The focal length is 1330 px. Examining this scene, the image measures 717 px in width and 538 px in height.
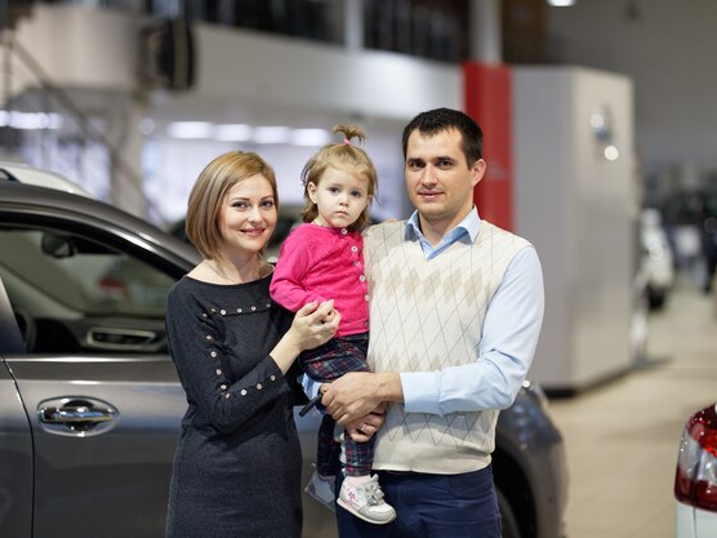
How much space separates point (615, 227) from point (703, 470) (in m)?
8.82

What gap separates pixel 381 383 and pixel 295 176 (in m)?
21.3

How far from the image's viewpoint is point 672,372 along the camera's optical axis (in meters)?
12.3

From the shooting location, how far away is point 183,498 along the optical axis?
2.86m

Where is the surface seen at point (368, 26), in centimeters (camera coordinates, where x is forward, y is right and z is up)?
(2239, 16, 408)

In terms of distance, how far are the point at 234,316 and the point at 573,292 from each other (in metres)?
7.71

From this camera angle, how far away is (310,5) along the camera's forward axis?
20.4 metres

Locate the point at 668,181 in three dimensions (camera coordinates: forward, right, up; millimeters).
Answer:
(42590, 9903, 2800)

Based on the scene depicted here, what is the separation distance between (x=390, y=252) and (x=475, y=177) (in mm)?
249

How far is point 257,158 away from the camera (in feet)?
9.55

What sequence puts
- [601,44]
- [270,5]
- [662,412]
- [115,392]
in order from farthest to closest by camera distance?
1. [601,44]
2. [270,5]
3. [662,412]
4. [115,392]

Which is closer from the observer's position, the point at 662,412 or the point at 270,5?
the point at 662,412

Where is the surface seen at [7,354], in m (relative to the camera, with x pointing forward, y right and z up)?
(3.59, -0.95, -0.23)

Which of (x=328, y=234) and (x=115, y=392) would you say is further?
(x=115, y=392)

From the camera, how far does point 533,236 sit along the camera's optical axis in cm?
1028

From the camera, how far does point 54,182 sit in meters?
4.19

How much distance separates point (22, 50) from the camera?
13582 millimetres

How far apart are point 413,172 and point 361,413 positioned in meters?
0.53

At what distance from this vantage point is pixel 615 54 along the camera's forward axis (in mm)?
27156

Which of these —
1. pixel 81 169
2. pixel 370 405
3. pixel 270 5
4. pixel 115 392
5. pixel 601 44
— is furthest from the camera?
pixel 601 44

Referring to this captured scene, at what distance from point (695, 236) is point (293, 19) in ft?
44.1

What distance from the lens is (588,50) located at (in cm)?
2751

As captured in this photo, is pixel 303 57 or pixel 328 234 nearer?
pixel 328 234
